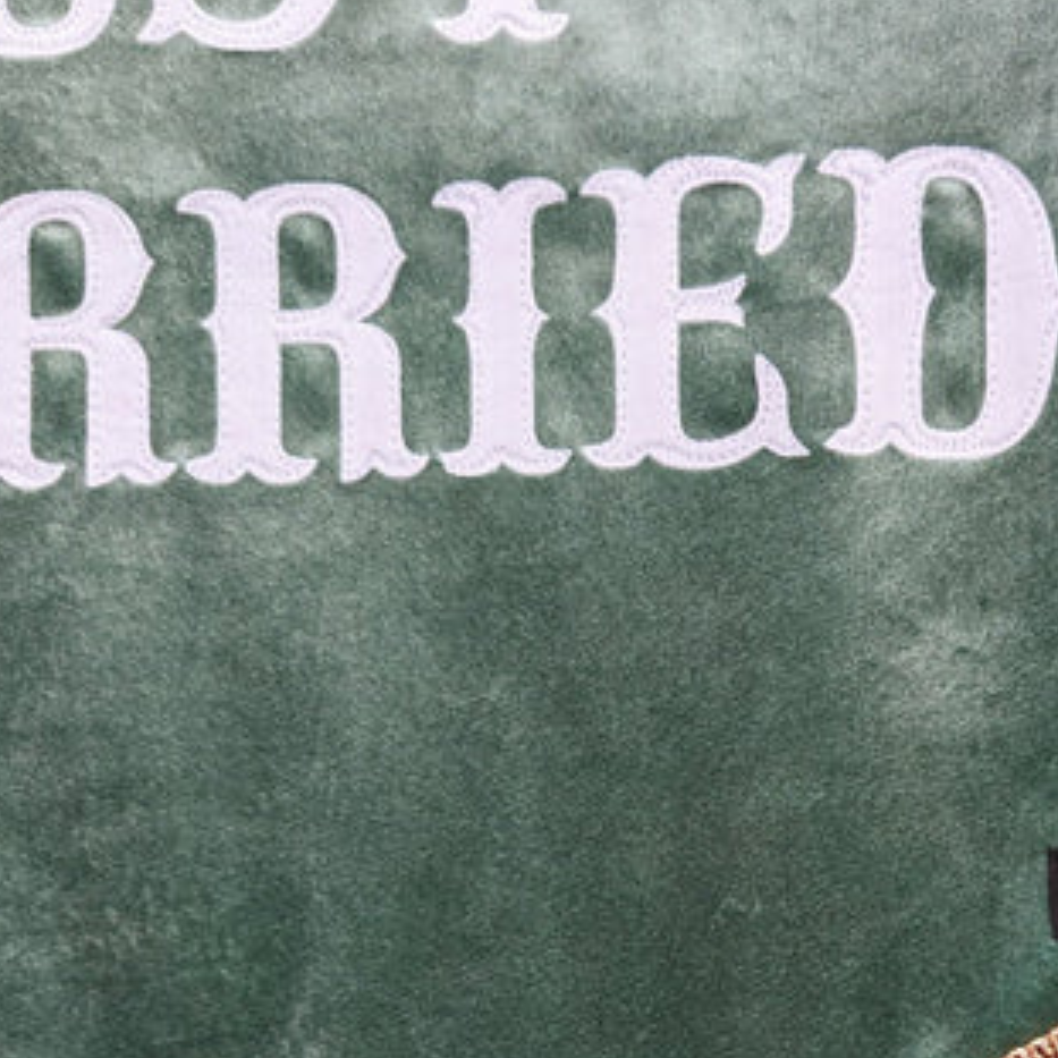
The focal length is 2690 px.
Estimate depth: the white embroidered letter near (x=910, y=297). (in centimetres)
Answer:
Maybe 84.8 cm.
